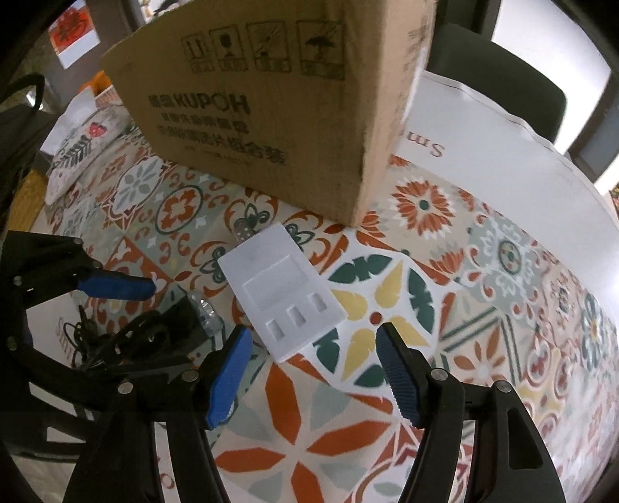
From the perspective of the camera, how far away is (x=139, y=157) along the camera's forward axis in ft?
0.731

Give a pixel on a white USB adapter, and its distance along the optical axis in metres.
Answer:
[280, 288], 0.136 metres

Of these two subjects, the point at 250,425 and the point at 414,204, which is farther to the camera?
the point at 414,204

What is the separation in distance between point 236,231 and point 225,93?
101 mm

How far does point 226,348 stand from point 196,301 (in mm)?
55

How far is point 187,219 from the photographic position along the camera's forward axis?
0.585ft

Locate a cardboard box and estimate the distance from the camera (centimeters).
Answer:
(270, 108), 9.1 centimeters

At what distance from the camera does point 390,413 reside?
0.396ft

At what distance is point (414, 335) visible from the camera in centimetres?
13.8

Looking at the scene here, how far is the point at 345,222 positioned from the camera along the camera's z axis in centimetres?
15.8

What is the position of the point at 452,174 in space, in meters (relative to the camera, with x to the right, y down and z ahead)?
(0.131, -0.086, 0.185)

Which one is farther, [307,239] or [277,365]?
[307,239]

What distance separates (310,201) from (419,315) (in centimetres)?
10.5

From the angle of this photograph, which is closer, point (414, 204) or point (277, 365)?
point (277, 365)

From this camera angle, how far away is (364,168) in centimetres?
10.3

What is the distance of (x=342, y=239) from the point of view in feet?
0.538

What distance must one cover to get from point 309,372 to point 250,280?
0.065 metres

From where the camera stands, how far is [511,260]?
152mm

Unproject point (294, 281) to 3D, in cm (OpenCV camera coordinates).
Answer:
(-1.1, 0.9, 13.7)
